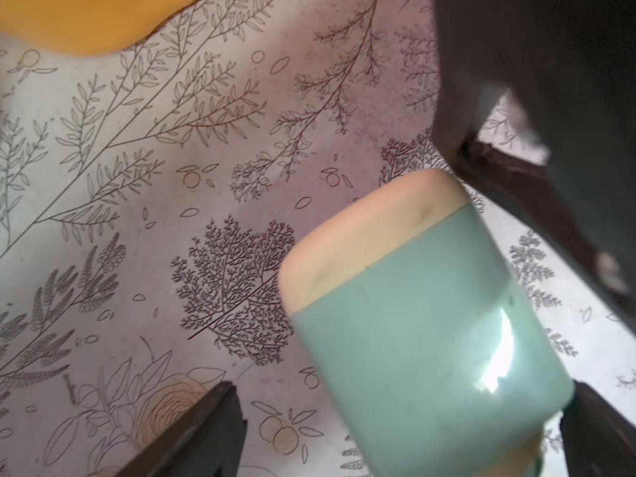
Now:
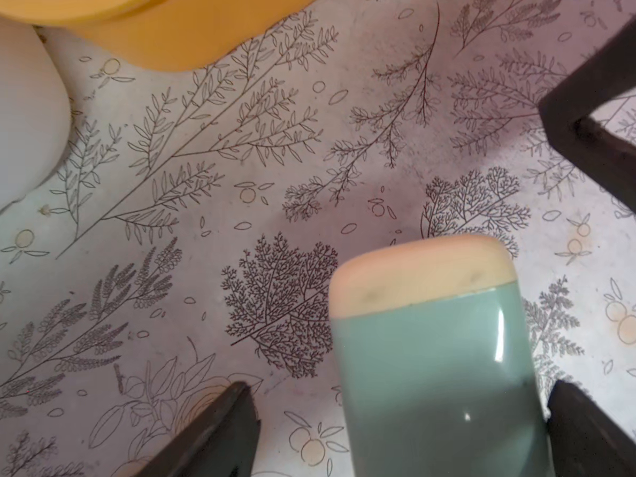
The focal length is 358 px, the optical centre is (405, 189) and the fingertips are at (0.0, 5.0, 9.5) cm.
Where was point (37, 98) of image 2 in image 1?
out of view
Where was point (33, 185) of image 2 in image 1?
out of view
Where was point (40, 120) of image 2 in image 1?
out of view
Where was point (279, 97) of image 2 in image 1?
[216, 71]
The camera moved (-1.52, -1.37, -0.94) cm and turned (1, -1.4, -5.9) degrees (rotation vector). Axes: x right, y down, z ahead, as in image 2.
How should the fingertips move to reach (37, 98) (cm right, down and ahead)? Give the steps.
In image 1: out of view, so can't triangulate
Depth by eye: about 15.1 cm
Right of the camera = (x - centre x) * depth / focal length = (37 - 405) * 15.1 / 358 = -15.5 cm
Down from the camera = (y - centre y) * depth / focal length = (98 - 189) * 15.1 / 358 = -3.8 cm
Offset = (right, down, depth) - fingertips = (-15.5, -3.8, 15.1) - (0.0, 5.0, 9.5) = (-15.5, -8.8, 5.6) cm
Between the fingers? no
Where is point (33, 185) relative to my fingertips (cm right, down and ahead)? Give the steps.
In image 1: out of view, so can't triangulate
Depth by eye: about 16.4 cm
Right of the camera = (x - centre x) * depth / focal length = (33 - 405) * 16.4 / 358 = -17.0 cm
Down from the camera = (y - centre y) * depth / focal length = (185 - 189) * 16.4 / 358 = -0.2 cm
Offset = (right, down, depth) - fingertips = (-17.0, -0.2, 16.4) - (0.0, 5.0, 9.5) = (-17.0, -5.2, 6.9) cm
Between the fingers? no
